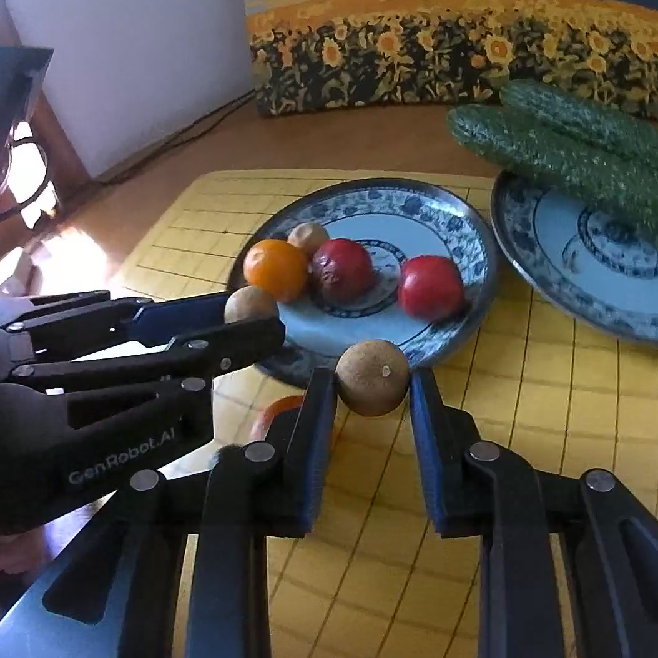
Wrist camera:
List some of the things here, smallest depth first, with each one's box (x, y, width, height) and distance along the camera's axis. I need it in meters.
orange fruit: [243, 239, 65, 64], 0.184 m
blue and white plate: [228, 178, 271, 210], 0.230 m

